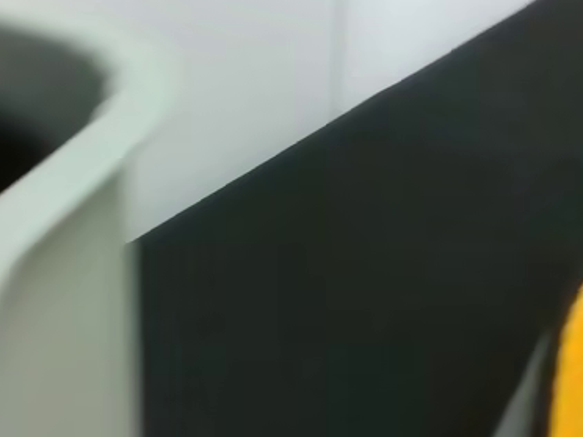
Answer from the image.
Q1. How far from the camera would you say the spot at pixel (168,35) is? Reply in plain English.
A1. Its depth is about 44 centimeters.

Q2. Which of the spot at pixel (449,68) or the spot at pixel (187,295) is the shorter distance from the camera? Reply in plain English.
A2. The nearer one is the spot at pixel (187,295).

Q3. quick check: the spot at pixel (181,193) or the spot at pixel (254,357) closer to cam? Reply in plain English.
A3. The spot at pixel (254,357) is nearer.

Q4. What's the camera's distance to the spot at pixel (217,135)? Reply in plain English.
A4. Around 49 centimeters.

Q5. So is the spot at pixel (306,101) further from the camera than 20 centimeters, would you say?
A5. yep

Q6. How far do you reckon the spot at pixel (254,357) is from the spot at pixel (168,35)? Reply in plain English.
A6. Straight line: 16 centimeters.

